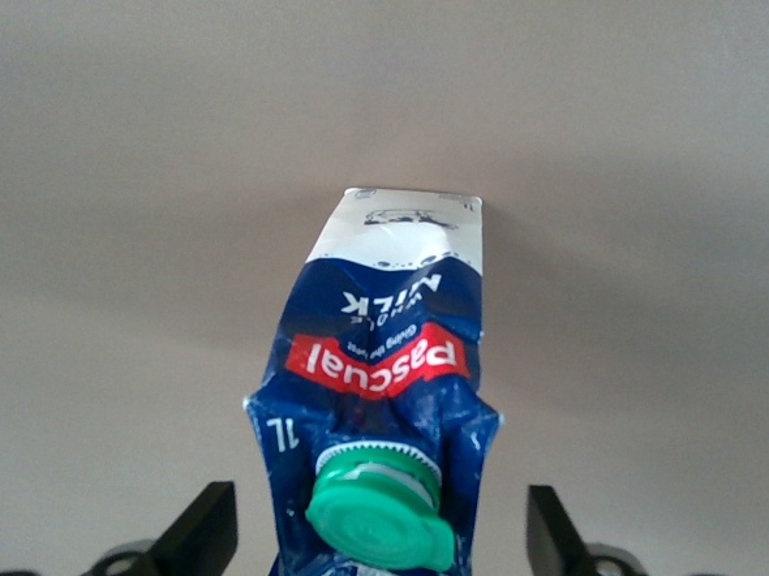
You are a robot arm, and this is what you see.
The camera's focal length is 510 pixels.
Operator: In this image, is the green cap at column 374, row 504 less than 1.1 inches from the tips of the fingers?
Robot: no
